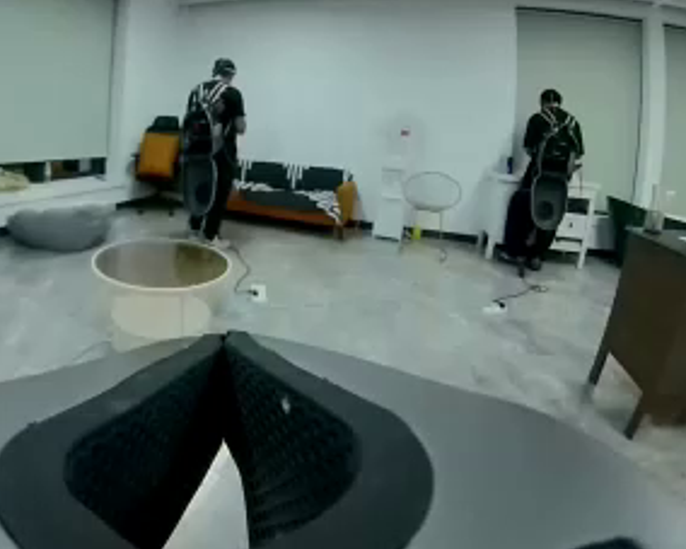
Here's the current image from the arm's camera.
Question: Is point (307, 298) less than 6 meters from the camera? (Y/N)
Answer: Y

Question: Need depth of point (530, 247) from the camera. Tell me briefly.
Answer: Point (530, 247) is at a depth of 3.40 meters.

Question: depth from camera for point (498, 78)
Tell me briefly.
Answer: From the lens, point (498, 78) is about 3.44 meters away.

